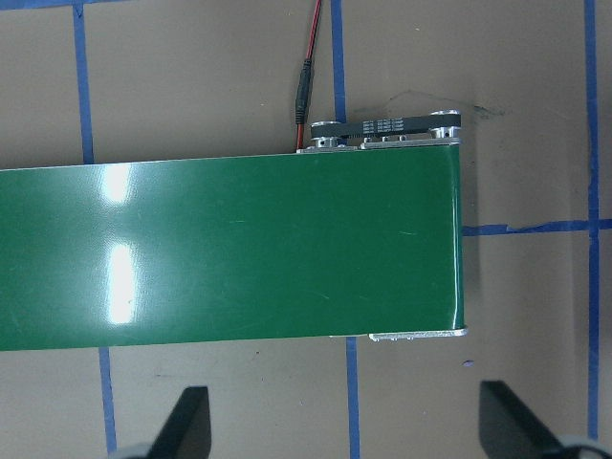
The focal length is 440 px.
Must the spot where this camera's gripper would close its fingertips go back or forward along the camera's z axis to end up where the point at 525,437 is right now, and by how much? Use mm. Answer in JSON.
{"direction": "back", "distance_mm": 46}

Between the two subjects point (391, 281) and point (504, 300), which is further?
point (504, 300)

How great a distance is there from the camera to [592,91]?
41.5 cm

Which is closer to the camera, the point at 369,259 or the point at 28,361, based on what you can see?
the point at 369,259

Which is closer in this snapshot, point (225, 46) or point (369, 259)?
point (369, 259)

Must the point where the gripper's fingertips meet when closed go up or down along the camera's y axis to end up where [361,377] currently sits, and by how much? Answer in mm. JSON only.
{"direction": "down", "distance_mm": 88}

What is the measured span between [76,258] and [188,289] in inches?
3.81

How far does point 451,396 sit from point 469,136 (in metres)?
0.254

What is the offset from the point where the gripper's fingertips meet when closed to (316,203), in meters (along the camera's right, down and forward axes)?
(-0.006, -0.079, 0.202)

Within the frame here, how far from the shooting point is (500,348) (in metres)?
0.433

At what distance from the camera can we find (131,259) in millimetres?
367

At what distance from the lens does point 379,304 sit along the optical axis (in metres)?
0.366

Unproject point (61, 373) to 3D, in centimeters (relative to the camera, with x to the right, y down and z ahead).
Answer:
(-24.9, 14.6, 43.8)

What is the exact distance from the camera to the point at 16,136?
1.385 feet

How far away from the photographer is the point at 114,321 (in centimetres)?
37.0

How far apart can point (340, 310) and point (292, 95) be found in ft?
0.672

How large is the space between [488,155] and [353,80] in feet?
0.480

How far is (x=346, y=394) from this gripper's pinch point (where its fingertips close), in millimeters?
298

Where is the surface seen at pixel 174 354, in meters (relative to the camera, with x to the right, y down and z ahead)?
(-0.135, 0.126, 0.436)

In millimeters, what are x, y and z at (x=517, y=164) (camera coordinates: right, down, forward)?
(196, -59, 420)

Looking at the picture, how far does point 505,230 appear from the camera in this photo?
425mm

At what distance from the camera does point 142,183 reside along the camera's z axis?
1.191 ft

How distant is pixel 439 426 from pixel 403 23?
0.391m

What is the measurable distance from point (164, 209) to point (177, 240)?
0.027m

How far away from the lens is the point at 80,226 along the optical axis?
1.198ft
